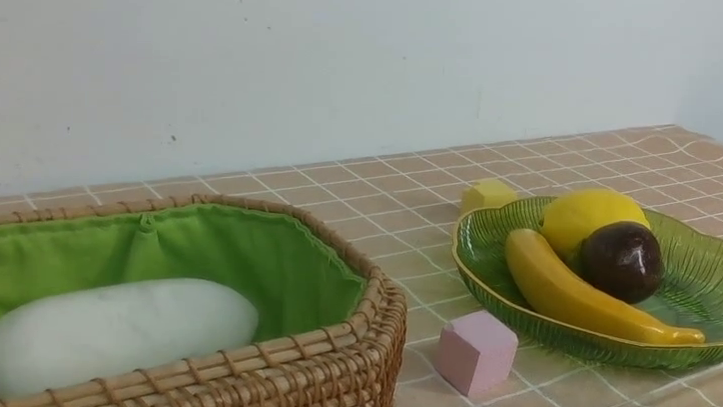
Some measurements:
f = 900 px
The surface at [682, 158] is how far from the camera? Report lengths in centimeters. The camera is 111.2 cm from the surface at [682, 158].
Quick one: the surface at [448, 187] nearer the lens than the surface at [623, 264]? No
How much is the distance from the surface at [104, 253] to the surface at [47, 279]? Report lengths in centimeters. I get 2.8 cm.
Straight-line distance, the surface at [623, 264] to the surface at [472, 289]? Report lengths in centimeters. My estimate is 11.0 cm.
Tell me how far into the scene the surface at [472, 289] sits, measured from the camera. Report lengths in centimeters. The depth is 64.7 cm.
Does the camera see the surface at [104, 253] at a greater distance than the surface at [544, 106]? No
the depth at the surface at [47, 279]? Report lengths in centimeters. Roughly 43.6 cm.
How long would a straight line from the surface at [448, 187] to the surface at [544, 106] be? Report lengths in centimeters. Close to 24.7 cm.
